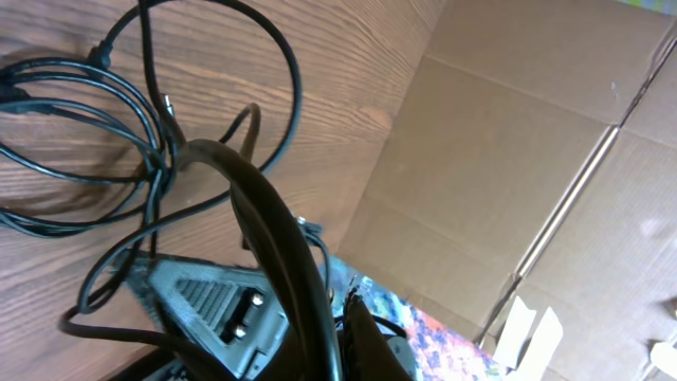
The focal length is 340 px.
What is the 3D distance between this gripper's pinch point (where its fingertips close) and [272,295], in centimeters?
13.2

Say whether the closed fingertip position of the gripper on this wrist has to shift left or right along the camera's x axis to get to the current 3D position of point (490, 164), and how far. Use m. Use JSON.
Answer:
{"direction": "right", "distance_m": 0.354}

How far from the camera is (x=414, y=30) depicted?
702 millimetres

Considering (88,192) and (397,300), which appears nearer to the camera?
(88,192)

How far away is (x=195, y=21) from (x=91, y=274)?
232mm

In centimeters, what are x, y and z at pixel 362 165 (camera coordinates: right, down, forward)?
(5.4, -6.1, 82.6)

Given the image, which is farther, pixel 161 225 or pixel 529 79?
pixel 529 79

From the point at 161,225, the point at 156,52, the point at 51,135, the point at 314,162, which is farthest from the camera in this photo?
the point at 314,162

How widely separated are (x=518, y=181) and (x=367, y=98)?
1.341ft

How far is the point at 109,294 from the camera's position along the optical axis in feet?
1.08

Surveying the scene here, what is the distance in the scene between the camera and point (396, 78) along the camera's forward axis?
2.467 feet

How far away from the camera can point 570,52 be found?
2.326ft

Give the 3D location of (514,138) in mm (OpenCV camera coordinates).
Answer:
(396, -120, 775)

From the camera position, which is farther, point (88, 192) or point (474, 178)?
point (474, 178)

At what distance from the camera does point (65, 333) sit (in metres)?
0.31

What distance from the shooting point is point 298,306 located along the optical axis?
66 millimetres

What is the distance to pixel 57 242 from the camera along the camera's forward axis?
0.27 meters

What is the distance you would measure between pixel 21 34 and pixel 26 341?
0.801ft

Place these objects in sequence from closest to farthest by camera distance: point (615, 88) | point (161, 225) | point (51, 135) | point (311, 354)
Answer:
point (311, 354) < point (51, 135) < point (161, 225) < point (615, 88)

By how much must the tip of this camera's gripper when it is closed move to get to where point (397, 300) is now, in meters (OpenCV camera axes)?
(0.161, 0.268, 0.859)

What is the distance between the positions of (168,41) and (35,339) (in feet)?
0.89

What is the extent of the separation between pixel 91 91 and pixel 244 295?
17.6 centimetres

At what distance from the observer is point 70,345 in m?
0.32

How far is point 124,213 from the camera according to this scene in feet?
0.99

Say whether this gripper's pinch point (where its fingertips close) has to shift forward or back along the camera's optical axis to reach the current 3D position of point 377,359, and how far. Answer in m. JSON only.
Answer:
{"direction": "back", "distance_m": 0.034}

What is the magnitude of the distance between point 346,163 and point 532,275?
1.687ft

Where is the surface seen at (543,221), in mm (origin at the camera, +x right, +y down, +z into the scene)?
(463, 69, 777)
